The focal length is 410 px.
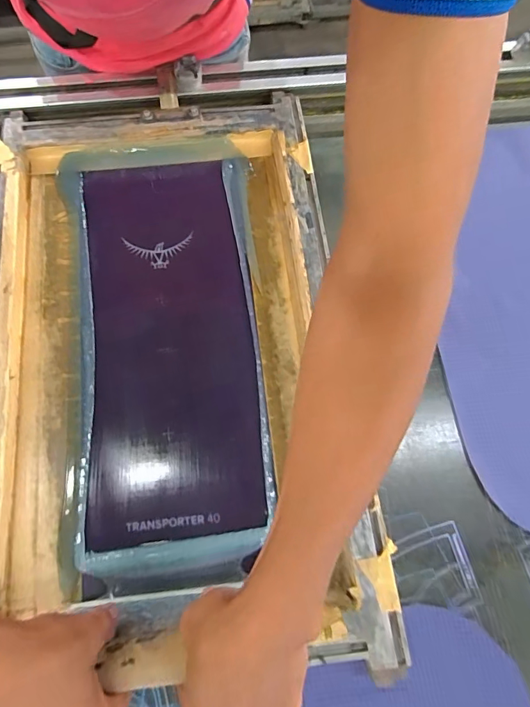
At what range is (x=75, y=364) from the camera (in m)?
0.467

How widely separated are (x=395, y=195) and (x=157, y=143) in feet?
1.319

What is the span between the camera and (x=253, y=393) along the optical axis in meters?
0.492

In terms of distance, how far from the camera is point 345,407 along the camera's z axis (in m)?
0.263

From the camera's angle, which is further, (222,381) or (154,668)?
(222,381)

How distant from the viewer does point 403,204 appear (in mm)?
226

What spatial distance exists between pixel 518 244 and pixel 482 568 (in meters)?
0.417

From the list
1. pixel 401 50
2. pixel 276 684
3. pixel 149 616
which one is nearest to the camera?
pixel 401 50

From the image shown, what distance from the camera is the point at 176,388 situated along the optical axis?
1.592 ft

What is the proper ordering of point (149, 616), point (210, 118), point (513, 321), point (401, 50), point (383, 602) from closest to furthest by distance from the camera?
point (401, 50) → point (149, 616) → point (383, 602) → point (210, 118) → point (513, 321)

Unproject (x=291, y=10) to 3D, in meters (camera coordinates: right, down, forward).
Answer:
(0.093, -1.155, 1.239)

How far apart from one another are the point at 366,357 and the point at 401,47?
0.532 feet

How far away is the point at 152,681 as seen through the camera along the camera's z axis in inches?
12.75

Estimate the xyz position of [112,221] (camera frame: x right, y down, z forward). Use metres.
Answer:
(-0.199, -0.173, 0.499)

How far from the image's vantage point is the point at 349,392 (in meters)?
0.262

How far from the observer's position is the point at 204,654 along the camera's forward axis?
29.4cm

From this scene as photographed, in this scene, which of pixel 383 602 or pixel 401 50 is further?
pixel 383 602

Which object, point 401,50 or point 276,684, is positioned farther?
point 276,684

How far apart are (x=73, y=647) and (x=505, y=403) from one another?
1.850 ft

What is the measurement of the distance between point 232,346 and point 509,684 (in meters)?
0.410

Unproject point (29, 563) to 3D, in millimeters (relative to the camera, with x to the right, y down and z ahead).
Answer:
(-239, 206, 433)

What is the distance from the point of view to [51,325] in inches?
18.57

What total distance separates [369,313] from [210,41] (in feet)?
1.510
